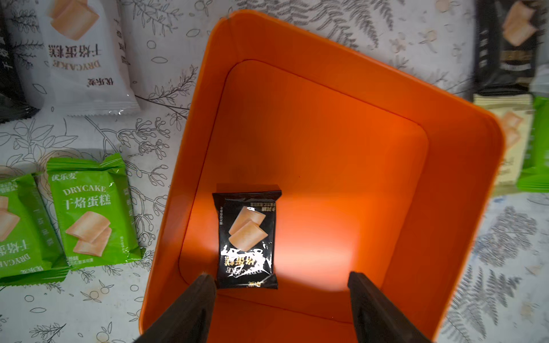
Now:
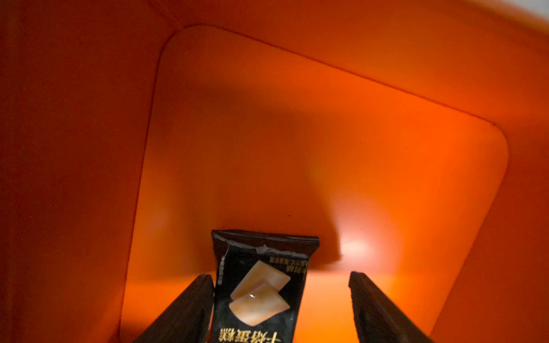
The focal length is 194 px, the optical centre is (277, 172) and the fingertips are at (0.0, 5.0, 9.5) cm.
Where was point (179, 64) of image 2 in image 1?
[236, 82]
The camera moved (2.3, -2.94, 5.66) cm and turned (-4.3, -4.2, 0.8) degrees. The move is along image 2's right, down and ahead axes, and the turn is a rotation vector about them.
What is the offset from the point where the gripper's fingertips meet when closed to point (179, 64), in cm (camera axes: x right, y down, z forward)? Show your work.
In image 1: (236, 82)
Lens distortion: small
With the camera's turn undone = (236, 82) rotated by (4.3, 4.2, -0.8) degrees = (248, 65)
Disparity in x = 248 - 179 = 69 px
Pixels from centre = 248 - 277 = -29 px
Depth = (focal length · move right - pixels from centre · move ahead) / disparity = (194 · 2.3 - (-29) · 5.66) / 69 = (446.2 - (-164.14)) / 69 = 610.34 / 69 = 8.8 cm
Right of the camera ≈ -4.5 cm
Down from the camera ≈ -4.6 cm
From the fingertips = (right, down, depth) - fingertips = (-4.5, -4.6, 8.8) - (0.0, 5.0, 9.5) = (-4.5, -9.6, -0.7) cm
Is that point where the fingertips would close? no
